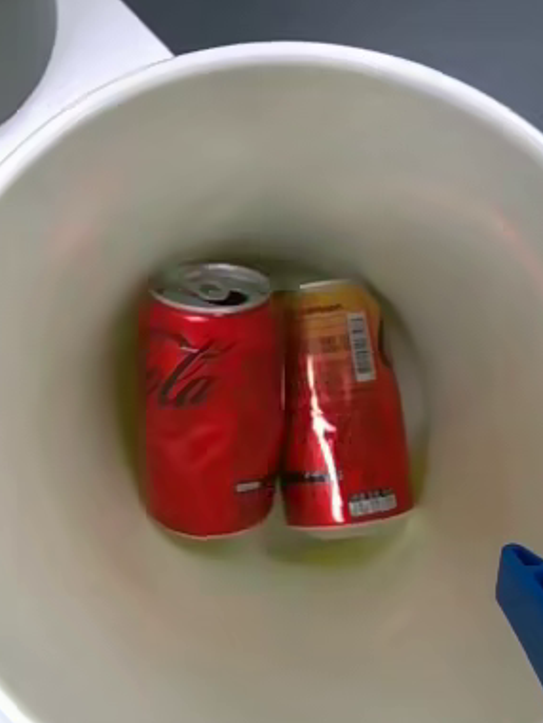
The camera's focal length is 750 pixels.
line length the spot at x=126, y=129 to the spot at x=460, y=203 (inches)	4.4
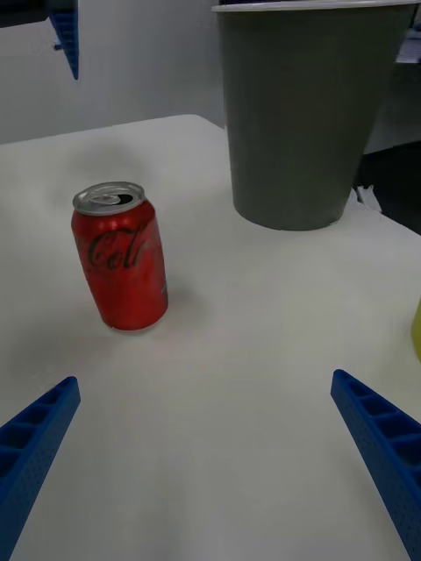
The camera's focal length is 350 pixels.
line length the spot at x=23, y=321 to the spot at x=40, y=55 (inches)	52.4
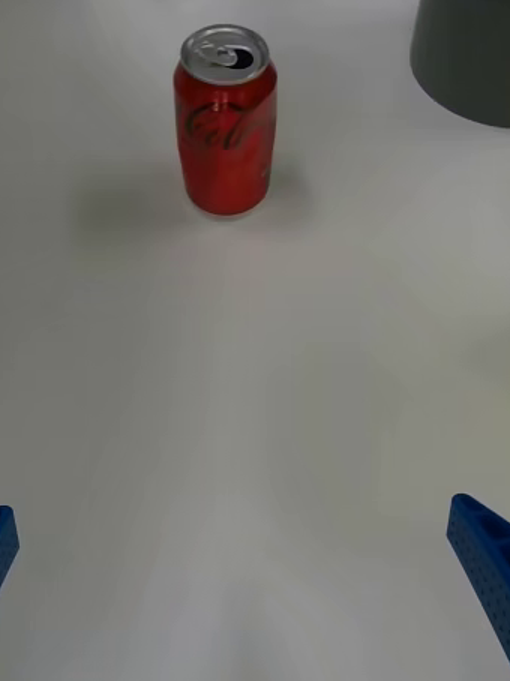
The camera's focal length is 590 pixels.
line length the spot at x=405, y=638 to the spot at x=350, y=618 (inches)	1.3
